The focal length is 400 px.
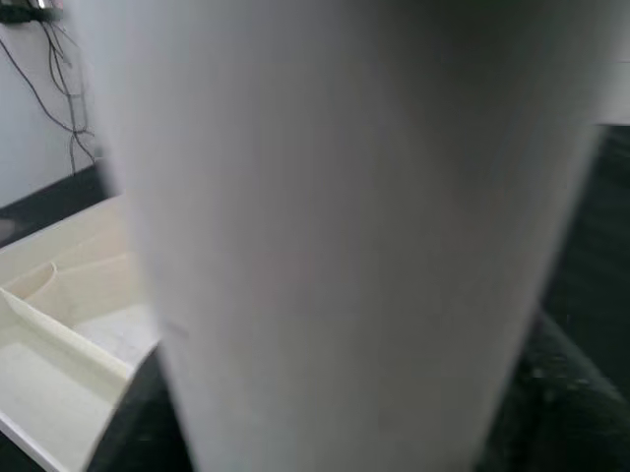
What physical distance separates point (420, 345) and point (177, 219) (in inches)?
1.75

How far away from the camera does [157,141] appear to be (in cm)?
6.0

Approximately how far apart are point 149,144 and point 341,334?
0.042m

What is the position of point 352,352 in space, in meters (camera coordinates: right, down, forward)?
(0.007, 0.020, 0.065)

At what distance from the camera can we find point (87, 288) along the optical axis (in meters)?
0.321

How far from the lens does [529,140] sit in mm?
61

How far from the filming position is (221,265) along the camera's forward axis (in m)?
0.065

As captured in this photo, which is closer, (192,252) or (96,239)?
(192,252)

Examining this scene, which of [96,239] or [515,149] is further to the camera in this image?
[96,239]

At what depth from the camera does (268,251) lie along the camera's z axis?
6.1cm

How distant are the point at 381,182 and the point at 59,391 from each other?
0.270 metres

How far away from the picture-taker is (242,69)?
0.178 ft

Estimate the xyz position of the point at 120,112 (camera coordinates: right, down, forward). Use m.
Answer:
(-0.029, -0.018, 0.061)

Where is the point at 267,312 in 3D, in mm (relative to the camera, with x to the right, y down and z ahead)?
(-7, 13, 65)

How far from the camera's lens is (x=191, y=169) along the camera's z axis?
0.061 meters

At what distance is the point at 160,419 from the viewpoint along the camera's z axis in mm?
62

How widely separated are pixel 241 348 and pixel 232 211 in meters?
0.024

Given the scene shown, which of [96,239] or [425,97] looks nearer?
[425,97]

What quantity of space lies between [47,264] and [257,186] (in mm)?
348

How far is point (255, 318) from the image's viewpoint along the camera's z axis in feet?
0.216
